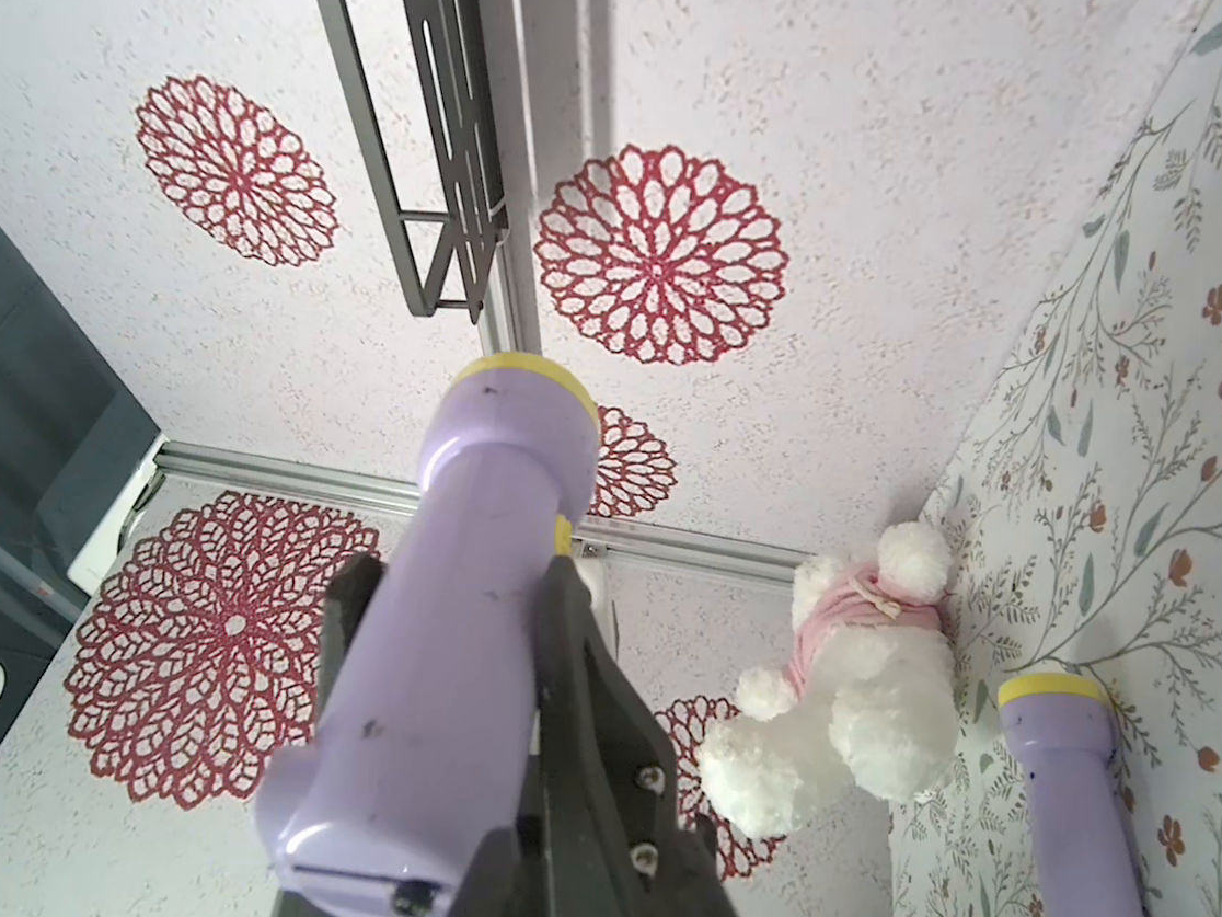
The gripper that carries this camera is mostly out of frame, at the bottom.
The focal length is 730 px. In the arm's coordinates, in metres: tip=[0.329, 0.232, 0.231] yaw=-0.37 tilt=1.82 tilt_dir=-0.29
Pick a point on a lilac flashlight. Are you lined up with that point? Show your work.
Lilac flashlight: at (1053, 709)
Spot straight below the gripper: (594, 876)
Offset right in the picture ≈ 0.238 m
Offset up in the picture ≈ 0.183 m
Picture right, in the arm's axes = (cos(yaw), sin(yaw)) = (cos(-0.37), sin(-0.37)) = (0.932, -0.362)
Picture up, in the arm's axes = (-sin(yaw), cos(yaw)) = (0.362, 0.932)
Move = offset right * picture right + offset up * picture up = 0.238 * (0.932, -0.362) + 0.183 * (0.362, 0.932) = (0.288, 0.084) m
Goal = tip + move = (0.329, 0.232) + (0.288, 0.084) = (0.617, 0.316) m
Distance to move = sqrt(0.288^2 + 0.084^2) = 0.300 m
Lined up (within 0.02 m)? 0.300 >= 0.02, so no
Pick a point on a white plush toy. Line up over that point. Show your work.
White plush toy: at (850, 719)
Spot straight below the gripper: (594, 876)
Offset right in the picture ≈ 0.291 m
Offset up in the picture ≈ 0.270 m
Picture right, in the arm's axes = (cos(yaw), sin(yaw)) = (cos(-0.37), sin(-0.37)) = (0.932, -0.362)
Picture up, in the arm's axes = (-sin(yaw), cos(yaw)) = (0.362, 0.932)
Move = offset right * picture right + offset up * picture up = 0.291 * (0.932, -0.362) + 0.270 * (0.362, 0.932) = (0.369, 0.146) m
Goal = tip + move = (0.329, 0.232) + (0.369, 0.146) = (0.698, 0.378) m
Distance to move = sqrt(0.369^2 + 0.146^2) = 0.397 m
Already lined up (within 0.02 m)? 0.397 >= 0.02, so no
